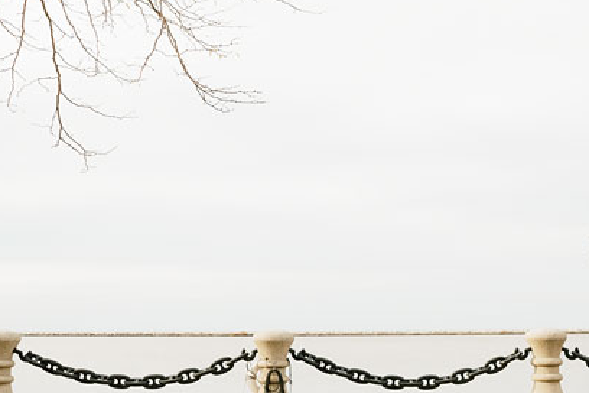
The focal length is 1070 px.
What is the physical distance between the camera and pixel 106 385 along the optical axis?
16.2 meters

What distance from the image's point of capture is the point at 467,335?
16735 mm

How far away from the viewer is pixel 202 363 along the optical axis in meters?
16.5

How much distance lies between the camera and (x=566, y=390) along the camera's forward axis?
15.9 m

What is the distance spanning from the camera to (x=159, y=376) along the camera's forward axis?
53.0ft

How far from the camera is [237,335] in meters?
16.8
